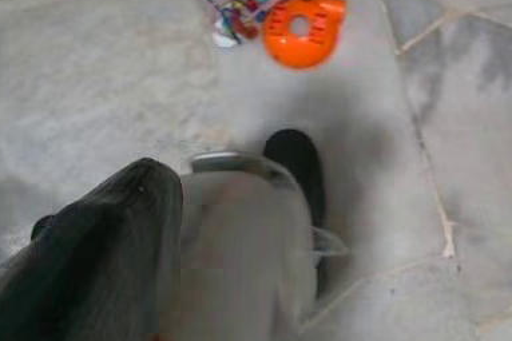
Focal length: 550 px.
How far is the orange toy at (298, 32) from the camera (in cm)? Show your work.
Real span ≈ 8.5 cm
Opposite edges: (264, 32), (337, 32)
Span in pixels = 337 - 264 = 73 px
Depth = focal length * real span / span in pixels = 550 * 8.5 / 73 = 64.0 cm
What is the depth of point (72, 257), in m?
0.065
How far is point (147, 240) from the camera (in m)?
0.085
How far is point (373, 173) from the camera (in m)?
0.641
